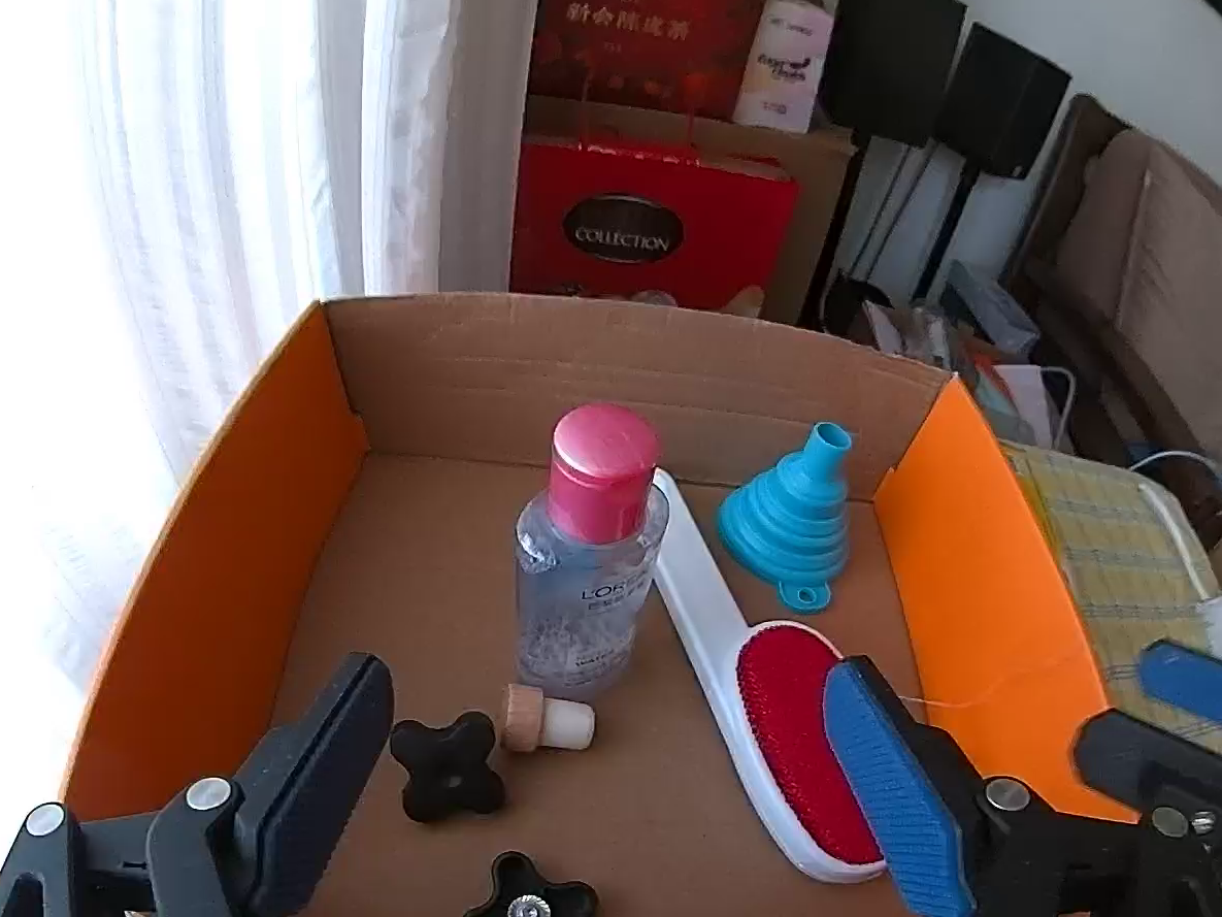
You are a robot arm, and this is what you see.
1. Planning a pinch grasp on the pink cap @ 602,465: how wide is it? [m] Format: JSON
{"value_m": 0.025}
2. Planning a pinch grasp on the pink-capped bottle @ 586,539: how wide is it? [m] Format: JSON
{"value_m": 0.041}
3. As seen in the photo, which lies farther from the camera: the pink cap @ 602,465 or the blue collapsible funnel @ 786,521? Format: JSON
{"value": "blue collapsible funnel"}
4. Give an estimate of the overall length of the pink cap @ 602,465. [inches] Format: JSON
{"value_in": 1.5}
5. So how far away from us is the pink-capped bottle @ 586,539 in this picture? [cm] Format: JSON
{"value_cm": 17.1}
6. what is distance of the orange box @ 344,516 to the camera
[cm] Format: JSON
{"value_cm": 28.7}
